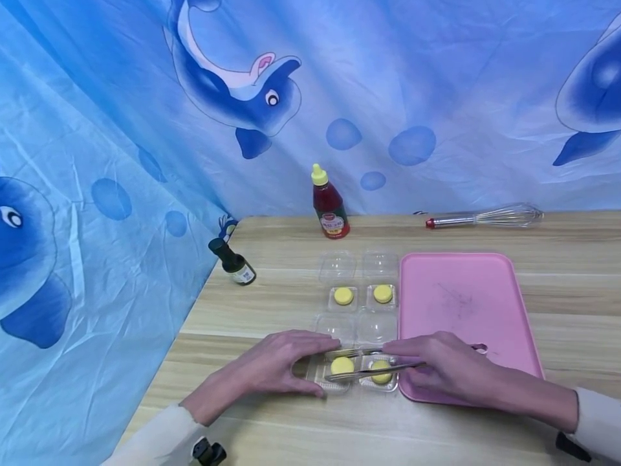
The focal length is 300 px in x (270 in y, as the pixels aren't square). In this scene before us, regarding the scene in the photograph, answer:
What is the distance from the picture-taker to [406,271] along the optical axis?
0.60 m

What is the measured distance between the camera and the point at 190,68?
52.4cm

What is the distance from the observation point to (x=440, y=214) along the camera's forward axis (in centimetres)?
69.8

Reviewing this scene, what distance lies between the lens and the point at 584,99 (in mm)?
384

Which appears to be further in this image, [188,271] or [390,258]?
[188,271]

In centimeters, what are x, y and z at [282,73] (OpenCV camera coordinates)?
(-4.2, -28.2, 49.1)

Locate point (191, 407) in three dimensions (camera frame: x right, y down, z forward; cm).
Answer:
(-14.9, 24.7, 41.1)

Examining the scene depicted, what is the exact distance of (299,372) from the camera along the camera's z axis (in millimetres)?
556

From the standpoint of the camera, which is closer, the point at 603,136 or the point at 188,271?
the point at 603,136

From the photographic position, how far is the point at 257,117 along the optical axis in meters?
0.57

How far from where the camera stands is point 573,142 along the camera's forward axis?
17.69 inches

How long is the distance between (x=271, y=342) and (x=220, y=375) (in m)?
0.08

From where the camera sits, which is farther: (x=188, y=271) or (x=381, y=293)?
(x=188, y=271)

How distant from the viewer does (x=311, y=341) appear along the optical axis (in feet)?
1.59

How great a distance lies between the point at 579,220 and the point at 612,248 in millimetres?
93

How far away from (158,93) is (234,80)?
0.16 meters

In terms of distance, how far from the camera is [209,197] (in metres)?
0.79

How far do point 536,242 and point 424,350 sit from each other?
1.374 feet

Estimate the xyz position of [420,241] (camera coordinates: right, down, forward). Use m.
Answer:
(0.249, 0.021, 0.651)

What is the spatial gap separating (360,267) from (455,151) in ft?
1.06

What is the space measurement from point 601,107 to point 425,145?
0.26m
